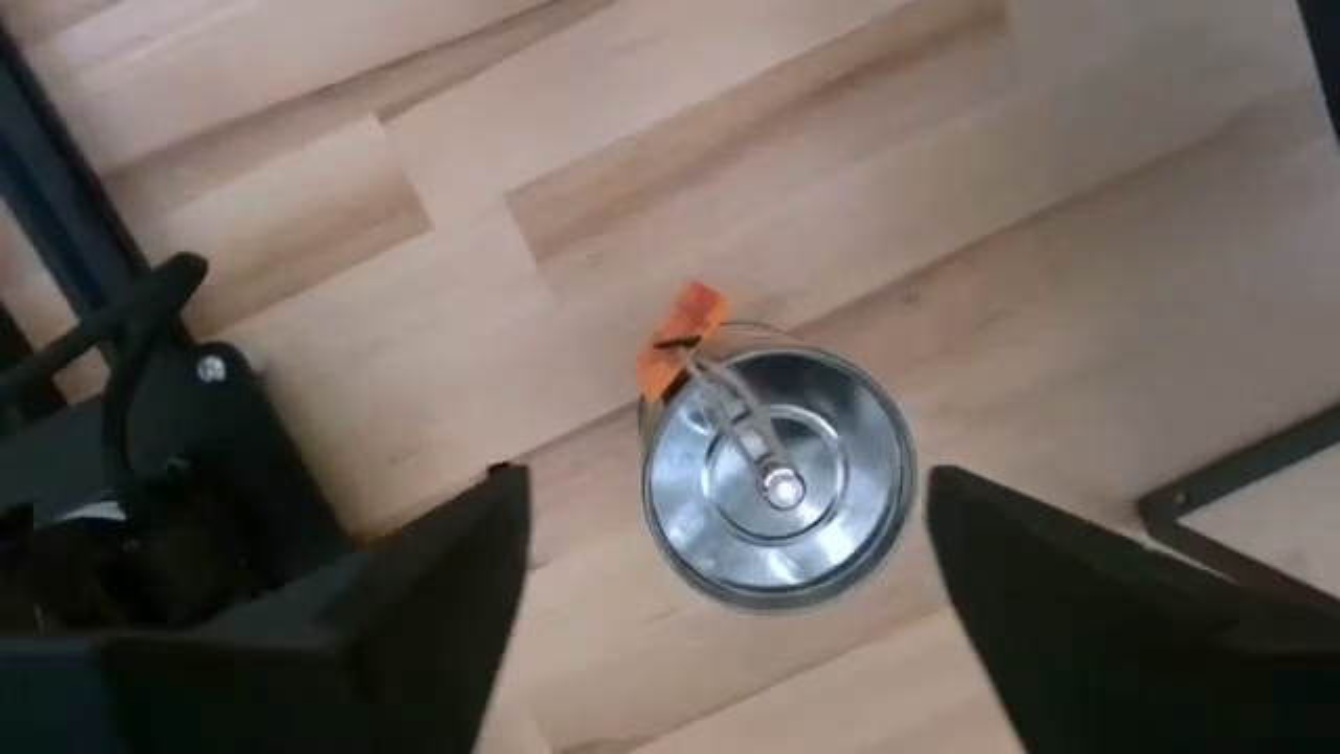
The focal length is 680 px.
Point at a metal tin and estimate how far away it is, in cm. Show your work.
Pixel: (775, 530)
Edges: (676, 570), (869, 377)
Size in pixels = √((869 - 676)² + (570 - 377)²) = 273 px
Actual size ≈ 7.5 cm
Depth = focal length × actual size / size in pixels = 680 × 7.5 / 273 = 18.7 cm
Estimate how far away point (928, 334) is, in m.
0.270
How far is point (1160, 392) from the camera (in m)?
0.280
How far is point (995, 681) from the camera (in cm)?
9.0
